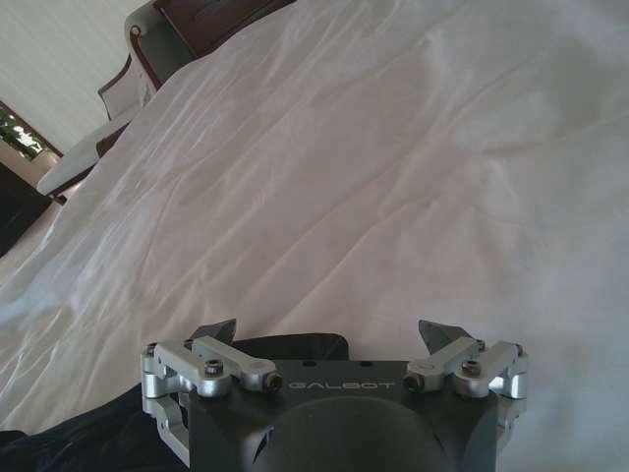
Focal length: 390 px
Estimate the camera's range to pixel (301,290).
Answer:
0.302m
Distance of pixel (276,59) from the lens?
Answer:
0.773m
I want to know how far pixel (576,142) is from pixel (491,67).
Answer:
0.154m
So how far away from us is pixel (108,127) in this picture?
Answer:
3.151m
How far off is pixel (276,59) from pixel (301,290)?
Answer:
0.622m
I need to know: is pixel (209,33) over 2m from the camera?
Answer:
yes
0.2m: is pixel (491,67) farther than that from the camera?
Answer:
yes
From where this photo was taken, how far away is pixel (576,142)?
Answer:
0.246m
